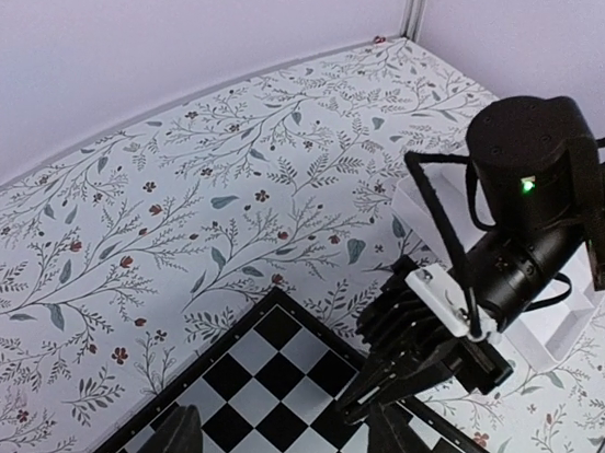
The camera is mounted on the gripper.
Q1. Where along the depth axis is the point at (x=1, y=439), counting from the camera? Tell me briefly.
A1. About 9.5in from the camera.

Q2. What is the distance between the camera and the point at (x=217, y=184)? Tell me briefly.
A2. Maybe 17.3in.

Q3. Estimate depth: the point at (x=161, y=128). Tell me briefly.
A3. Its depth is about 19.6in.

